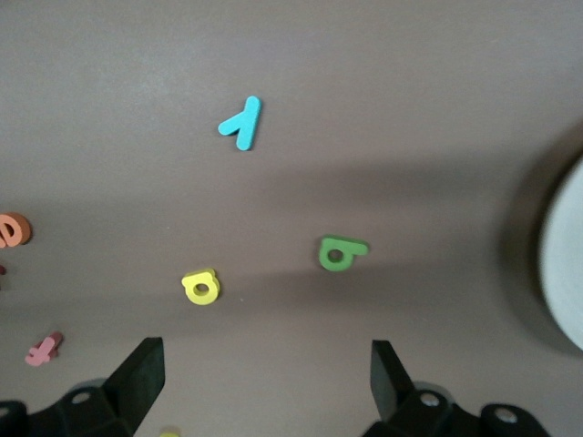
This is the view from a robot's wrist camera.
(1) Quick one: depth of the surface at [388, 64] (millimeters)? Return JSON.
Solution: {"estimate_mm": 224}
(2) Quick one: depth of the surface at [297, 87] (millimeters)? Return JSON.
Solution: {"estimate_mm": 230}
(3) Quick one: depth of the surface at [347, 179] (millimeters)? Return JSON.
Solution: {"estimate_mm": 244}
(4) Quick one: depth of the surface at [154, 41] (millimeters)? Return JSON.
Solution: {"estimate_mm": 226}
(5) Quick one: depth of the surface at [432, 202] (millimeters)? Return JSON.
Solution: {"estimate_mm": 246}
